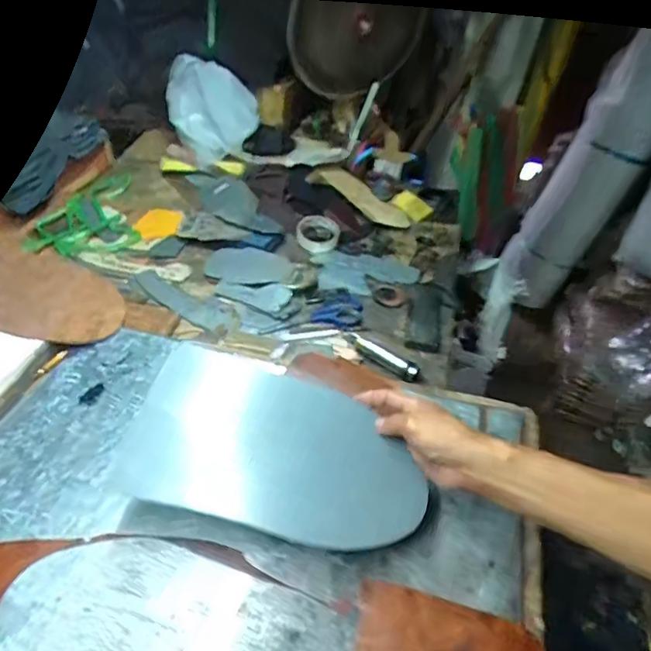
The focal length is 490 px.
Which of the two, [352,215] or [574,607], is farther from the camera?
[574,607]

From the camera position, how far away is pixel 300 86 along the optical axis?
1.251 m

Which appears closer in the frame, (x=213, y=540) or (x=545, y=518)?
(x=545, y=518)

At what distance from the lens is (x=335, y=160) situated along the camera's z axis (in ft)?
3.804

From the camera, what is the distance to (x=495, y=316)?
112.4 centimetres

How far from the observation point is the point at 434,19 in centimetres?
131.5

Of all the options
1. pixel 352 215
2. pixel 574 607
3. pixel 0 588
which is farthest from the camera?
pixel 574 607

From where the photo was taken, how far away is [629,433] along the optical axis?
65.06 inches

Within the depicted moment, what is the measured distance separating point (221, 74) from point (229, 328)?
0.657m

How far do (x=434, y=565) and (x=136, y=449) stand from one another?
32.5 centimetres

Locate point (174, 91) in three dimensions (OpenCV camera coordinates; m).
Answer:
(-0.341, -0.530, 1.116)

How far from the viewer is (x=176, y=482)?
0.488m

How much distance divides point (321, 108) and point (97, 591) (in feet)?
3.874

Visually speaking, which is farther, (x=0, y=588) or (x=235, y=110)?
(x=235, y=110)

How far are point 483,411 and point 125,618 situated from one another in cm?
45.8

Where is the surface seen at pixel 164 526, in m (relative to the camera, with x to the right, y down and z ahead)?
(-0.171, 0.214, 0.525)

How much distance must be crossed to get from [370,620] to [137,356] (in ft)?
1.517

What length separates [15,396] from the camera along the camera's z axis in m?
0.645

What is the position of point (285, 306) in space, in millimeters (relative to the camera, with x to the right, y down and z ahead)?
(-67, -32, 826)

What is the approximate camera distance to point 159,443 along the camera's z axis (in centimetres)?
50.5

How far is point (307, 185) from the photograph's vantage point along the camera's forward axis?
3.580ft

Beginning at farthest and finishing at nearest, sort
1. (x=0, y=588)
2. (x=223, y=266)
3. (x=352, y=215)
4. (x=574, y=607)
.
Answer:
1. (x=574, y=607)
2. (x=352, y=215)
3. (x=223, y=266)
4. (x=0, y=588)

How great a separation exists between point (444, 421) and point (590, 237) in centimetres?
195.9
